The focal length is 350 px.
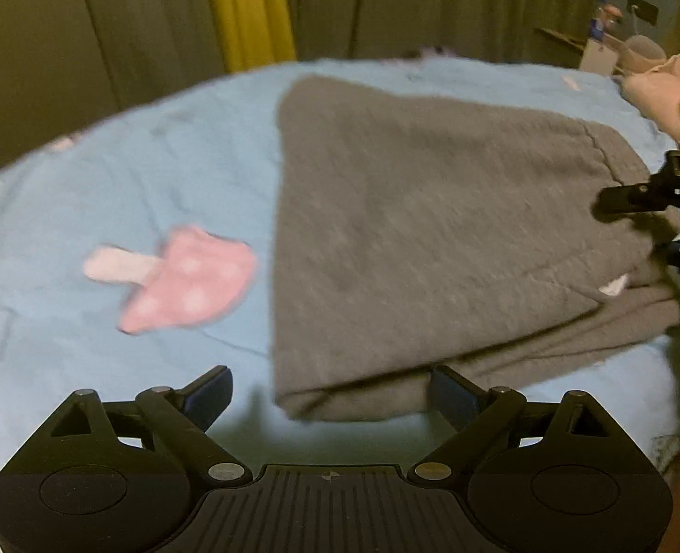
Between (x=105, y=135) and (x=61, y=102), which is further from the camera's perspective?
(x=61, y=102)

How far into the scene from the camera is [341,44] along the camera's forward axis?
106.6 cm

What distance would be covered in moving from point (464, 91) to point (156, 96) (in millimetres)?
1051

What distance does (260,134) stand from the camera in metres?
0.37

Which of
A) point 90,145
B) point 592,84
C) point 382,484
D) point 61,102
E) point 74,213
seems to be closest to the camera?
point 382,484

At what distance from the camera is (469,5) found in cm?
99.0

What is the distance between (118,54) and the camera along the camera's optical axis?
2.717 feet

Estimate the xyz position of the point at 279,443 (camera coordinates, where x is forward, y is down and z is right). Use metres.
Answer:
(0.173, 0.090, -0.033)

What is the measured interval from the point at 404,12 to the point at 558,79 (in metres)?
0.77

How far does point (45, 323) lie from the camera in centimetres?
22.2

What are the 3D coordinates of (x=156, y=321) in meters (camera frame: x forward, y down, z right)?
(0.226, 0.031, -0.132)

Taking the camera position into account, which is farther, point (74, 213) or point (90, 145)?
point (90, 145)

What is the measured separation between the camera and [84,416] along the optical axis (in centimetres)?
7.2

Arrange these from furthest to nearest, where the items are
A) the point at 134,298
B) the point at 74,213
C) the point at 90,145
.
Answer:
1. the point at 90,145
2. the point at 74,213
3. the point at 134,298

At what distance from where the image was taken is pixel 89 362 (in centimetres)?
20.3

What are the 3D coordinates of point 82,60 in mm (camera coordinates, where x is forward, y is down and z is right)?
(781, -752, -868)

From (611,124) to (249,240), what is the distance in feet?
1.98

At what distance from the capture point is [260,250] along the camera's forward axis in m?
0.27

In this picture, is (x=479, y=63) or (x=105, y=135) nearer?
(x=105, y=135)

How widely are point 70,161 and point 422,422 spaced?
0.53 m

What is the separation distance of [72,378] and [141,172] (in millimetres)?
241

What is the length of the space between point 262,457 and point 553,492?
155 millimetres

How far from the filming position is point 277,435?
6.95 inches
